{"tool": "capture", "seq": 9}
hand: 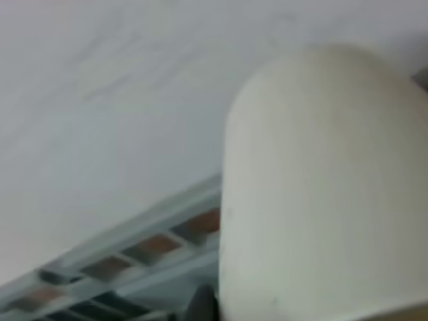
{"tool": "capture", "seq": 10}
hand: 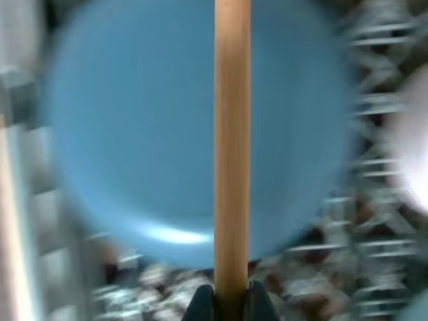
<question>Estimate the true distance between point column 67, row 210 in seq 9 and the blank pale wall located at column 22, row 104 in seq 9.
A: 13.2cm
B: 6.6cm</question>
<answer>A</answer>
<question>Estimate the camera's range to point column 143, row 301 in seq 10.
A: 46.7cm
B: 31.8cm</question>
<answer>B</answer>
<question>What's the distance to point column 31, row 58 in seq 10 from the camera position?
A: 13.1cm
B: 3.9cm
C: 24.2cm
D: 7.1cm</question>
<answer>C</answer>
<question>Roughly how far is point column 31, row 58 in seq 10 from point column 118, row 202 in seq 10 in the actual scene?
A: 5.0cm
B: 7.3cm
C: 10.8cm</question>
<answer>C</answer>
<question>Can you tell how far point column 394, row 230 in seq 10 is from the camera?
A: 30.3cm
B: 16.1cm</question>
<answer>A</answer>
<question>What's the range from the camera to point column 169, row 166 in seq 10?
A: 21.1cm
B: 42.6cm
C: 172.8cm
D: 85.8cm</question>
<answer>A</answer>
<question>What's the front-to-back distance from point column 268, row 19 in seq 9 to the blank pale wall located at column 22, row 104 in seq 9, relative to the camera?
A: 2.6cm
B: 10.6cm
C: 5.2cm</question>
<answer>C</answer>
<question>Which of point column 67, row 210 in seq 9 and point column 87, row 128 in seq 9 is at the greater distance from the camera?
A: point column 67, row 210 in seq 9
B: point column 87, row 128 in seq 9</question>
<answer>A</answer>
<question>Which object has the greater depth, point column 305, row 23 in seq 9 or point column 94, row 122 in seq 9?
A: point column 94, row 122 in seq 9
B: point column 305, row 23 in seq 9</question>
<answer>A</answer>
